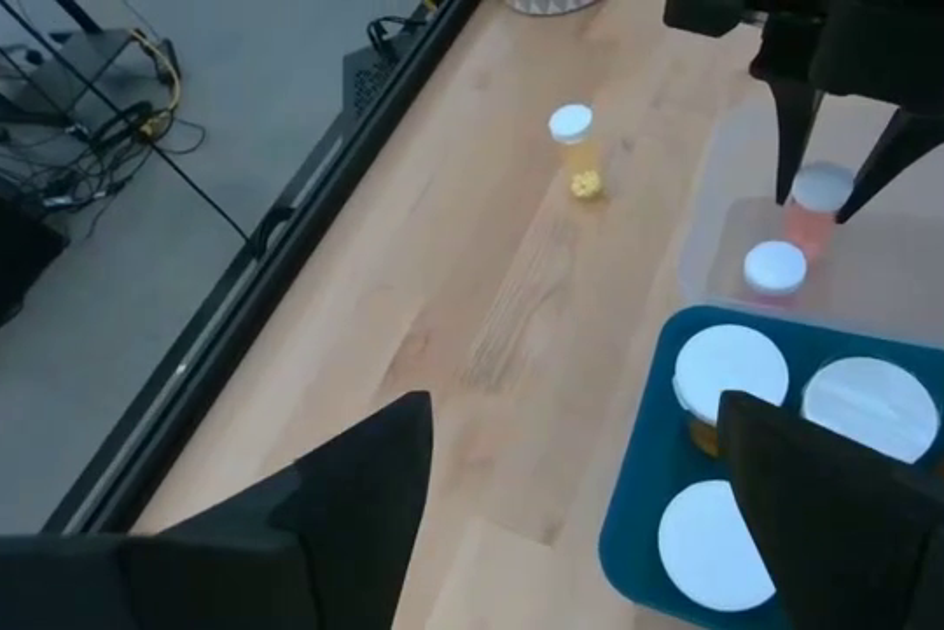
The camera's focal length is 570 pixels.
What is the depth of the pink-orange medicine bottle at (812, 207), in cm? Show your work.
Actual size ≈ 2.2 cm
Endpoints: (790, 198), (834, 216)
Size in the image = √((834 − 790)² + (216 − 198)²) = 48 px
Distance = focal length × actual size ÷ size in the image = 570 × 2.2 ÷ 48 = 26.1 cm
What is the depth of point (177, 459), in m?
0.364
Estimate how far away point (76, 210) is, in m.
2.110
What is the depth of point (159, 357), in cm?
163.3
